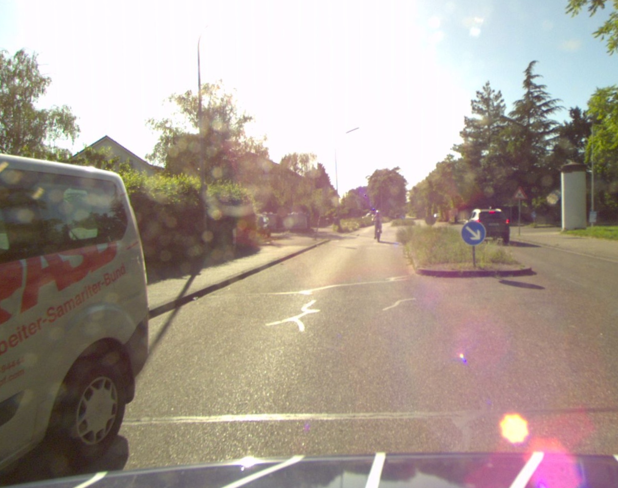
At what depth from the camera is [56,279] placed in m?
3.16

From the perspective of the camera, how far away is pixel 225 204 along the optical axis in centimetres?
1948

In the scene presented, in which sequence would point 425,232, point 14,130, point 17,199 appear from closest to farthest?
point 17,199
point 425,232
point 14,130

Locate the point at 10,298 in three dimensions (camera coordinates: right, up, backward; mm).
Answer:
(-1550, -283, -2797)

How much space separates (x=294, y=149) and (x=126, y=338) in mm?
43412

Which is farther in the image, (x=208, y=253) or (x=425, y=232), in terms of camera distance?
(x=425, y=232)

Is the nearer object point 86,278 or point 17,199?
point 17,199

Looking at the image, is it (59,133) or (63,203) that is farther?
(59,133)

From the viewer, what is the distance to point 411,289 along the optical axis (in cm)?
992

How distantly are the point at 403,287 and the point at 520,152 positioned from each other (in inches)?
1700

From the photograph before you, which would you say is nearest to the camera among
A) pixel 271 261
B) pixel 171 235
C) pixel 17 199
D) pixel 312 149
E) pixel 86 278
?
pixel 17 199

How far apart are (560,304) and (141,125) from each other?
4043cm

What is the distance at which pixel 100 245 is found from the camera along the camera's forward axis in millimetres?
3667

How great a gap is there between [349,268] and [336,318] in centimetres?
665

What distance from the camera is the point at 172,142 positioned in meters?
39.3

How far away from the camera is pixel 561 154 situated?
50.2 metres

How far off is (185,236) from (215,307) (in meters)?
6.86

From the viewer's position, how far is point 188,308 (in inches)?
372

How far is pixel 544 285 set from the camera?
9675 mm

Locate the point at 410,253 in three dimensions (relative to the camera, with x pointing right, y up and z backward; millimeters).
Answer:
(3821, -350, -16733)

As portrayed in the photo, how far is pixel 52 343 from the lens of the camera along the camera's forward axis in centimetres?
304

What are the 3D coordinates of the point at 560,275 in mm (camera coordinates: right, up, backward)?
(6478, -819, -11119)

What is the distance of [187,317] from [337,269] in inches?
246
